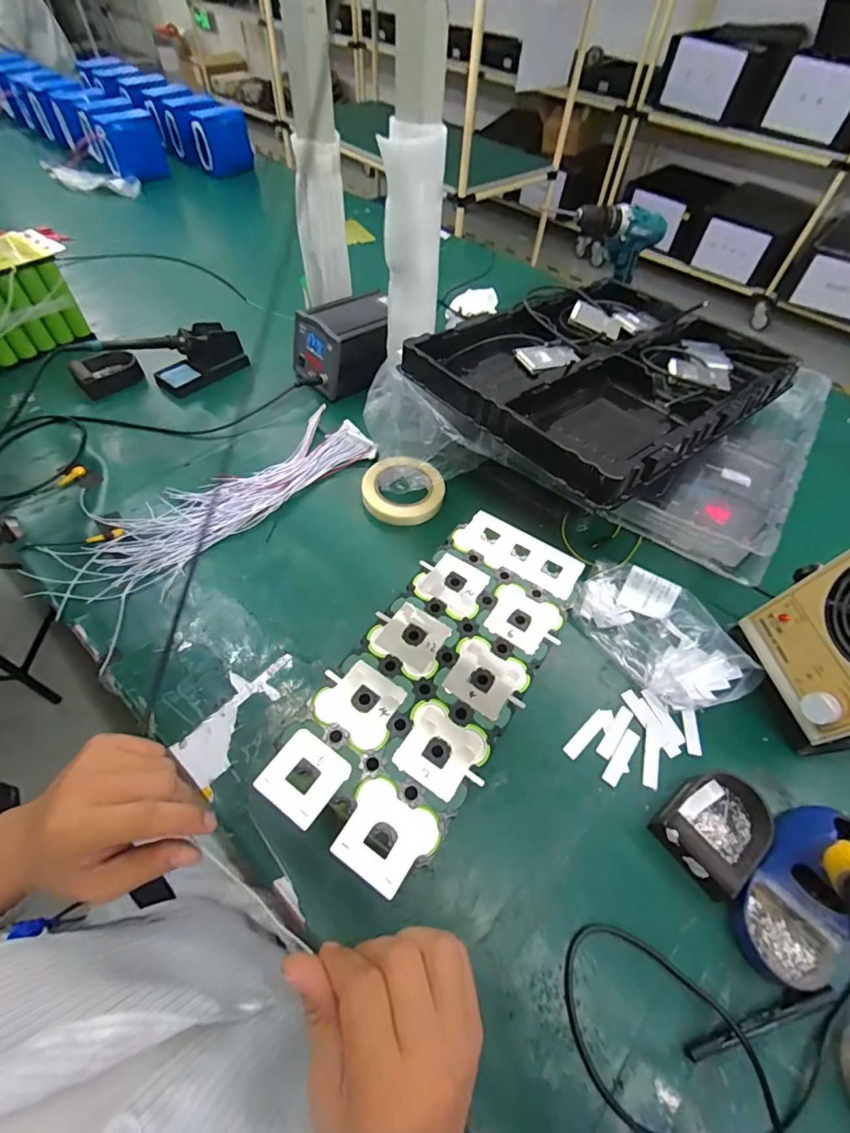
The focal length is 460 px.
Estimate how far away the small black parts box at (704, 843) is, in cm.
44.8
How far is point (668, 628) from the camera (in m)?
0.534
